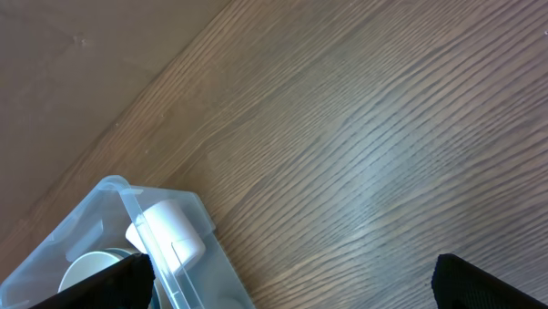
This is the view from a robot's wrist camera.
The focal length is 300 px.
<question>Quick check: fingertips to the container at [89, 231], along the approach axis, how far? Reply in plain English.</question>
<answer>Measured along the approach axis, the fingertips are short of the container at [89, 231] by 24.0 centimeters.</answer>
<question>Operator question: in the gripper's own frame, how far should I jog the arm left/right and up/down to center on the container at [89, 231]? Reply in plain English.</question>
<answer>To center the container at [89, 231] on the tool axis, the gripper moves 26.5 centimeters to the left and 17.2 centimeters down.</answer>
